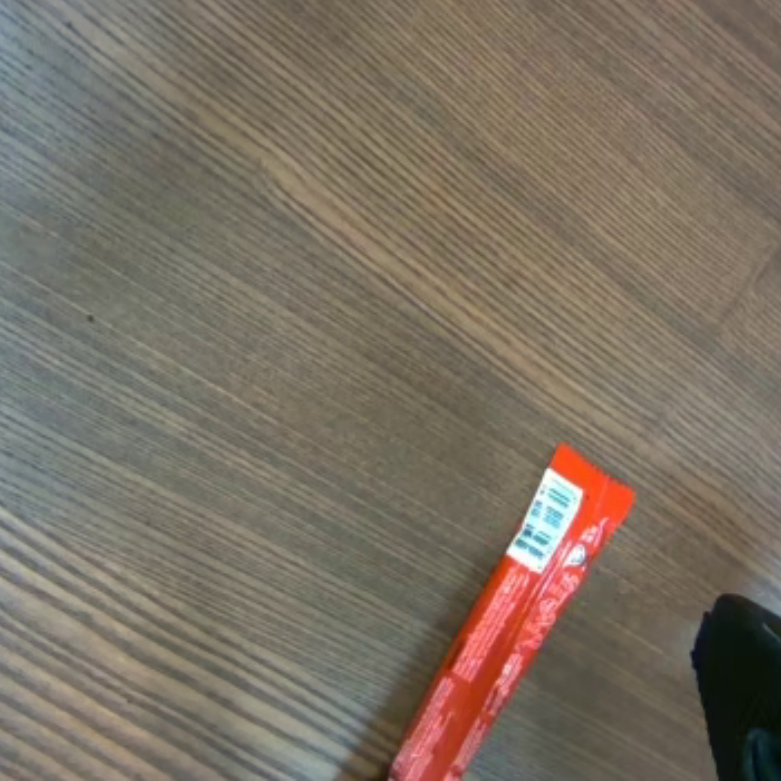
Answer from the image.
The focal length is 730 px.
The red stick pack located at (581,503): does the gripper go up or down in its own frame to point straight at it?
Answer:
down
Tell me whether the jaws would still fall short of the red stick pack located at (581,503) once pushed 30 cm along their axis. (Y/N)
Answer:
N.
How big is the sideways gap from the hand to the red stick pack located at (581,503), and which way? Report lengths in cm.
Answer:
right: 8
